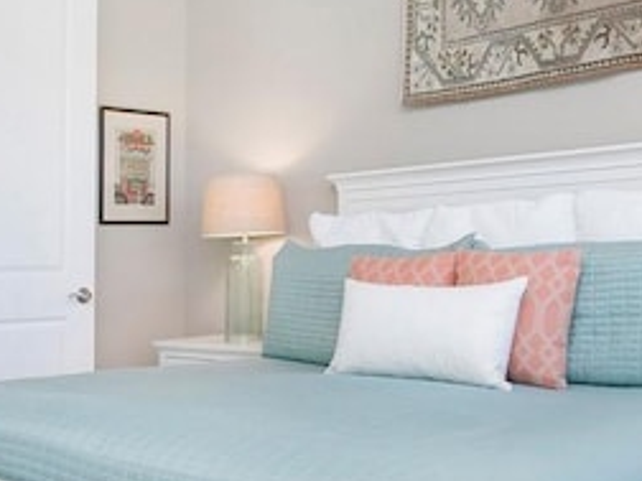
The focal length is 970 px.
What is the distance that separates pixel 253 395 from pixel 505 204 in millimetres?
1307

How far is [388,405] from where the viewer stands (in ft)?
6.82

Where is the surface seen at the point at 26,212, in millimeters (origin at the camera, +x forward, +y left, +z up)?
(3818, 1163, 109)

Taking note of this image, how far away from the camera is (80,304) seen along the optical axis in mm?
3978

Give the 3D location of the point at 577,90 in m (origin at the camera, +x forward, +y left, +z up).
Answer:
(3.35, -0.86, 0.50)

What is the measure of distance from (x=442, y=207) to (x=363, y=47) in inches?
36.7

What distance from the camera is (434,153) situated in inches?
147

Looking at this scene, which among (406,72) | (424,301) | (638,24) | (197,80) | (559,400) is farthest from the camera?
(197,80)

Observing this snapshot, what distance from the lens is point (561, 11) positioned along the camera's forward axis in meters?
3.34

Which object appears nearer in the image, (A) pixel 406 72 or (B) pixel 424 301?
(B) pixel 424 301

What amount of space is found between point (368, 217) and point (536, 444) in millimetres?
1953

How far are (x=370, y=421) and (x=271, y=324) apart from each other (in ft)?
4.40

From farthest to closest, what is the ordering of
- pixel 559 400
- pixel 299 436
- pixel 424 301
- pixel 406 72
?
pixel 406 72 → pixel 424 301 → pixel 559 400 → pixel 299 436

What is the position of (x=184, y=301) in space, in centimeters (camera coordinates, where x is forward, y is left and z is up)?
(463, 65, -29)

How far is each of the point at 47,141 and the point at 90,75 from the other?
353 mm

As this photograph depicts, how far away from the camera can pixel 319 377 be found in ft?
8.52

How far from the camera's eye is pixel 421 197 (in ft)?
11.9

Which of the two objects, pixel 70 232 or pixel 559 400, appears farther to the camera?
pixel 70 232

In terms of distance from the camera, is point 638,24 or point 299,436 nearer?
point 299,436

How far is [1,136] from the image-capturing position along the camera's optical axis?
3754 millimetres

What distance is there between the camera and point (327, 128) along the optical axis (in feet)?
13.5

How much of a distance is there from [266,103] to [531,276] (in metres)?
2.07

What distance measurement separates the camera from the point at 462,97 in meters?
3.62
